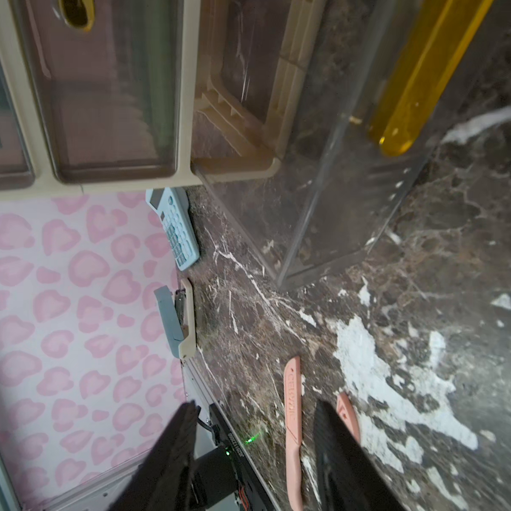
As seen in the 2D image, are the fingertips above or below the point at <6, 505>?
above

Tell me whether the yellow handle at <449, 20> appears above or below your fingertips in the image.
above

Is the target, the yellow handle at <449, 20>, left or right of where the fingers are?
right

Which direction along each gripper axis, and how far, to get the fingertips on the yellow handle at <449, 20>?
4.9 cm to the right, 10.5 cm up, 2.7 cm forward

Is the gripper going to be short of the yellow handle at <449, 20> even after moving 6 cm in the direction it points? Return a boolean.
false

